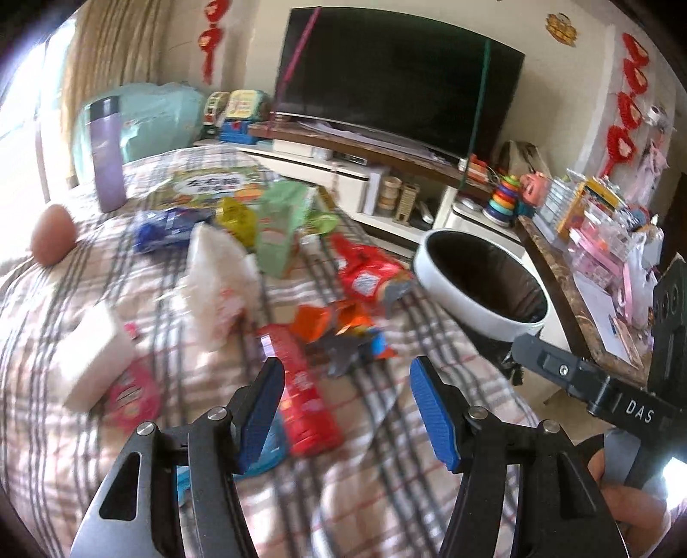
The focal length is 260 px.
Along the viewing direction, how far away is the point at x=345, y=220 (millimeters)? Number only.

367

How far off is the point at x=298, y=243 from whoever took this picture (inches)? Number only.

10.8

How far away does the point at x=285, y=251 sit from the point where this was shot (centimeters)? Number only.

23.7

